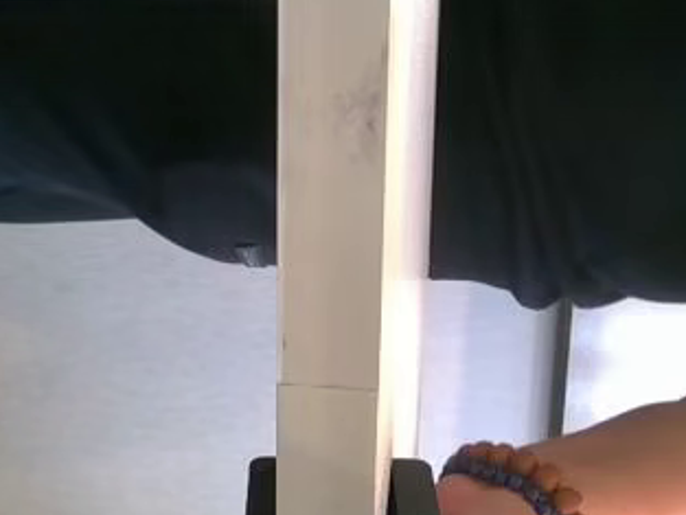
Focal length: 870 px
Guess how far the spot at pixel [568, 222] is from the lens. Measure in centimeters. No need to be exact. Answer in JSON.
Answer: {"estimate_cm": 53}
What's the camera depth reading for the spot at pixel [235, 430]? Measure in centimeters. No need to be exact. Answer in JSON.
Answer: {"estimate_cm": 127}
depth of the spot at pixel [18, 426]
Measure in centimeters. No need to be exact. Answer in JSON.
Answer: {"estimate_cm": 131}
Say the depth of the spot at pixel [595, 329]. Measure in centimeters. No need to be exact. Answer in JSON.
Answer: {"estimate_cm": 120}
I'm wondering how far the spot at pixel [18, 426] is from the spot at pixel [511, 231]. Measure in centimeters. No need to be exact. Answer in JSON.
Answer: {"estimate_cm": 101}
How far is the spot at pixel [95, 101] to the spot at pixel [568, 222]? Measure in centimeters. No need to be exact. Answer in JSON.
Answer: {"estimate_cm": 29}
